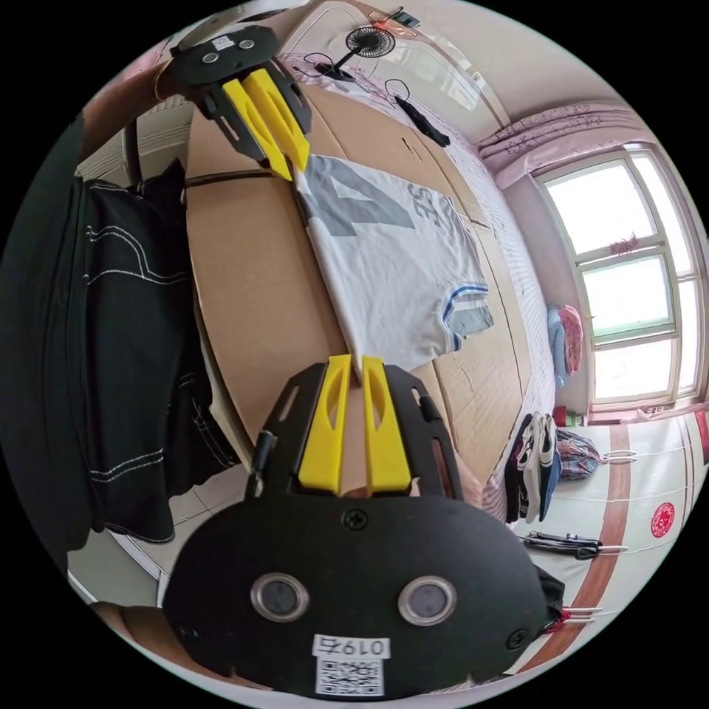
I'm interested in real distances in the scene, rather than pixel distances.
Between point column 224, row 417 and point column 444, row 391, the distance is 47.7 cm.
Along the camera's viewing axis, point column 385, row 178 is 45.3 cm out.
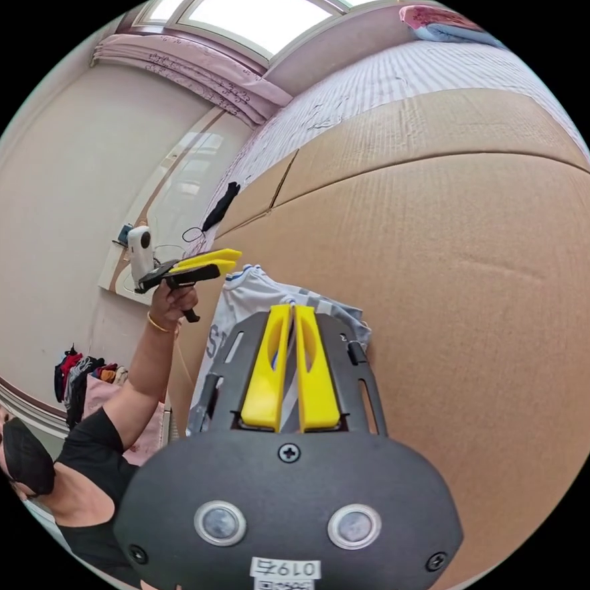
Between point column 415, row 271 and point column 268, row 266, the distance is 38.7 cm.
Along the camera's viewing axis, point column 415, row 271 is 23.6 cm out.
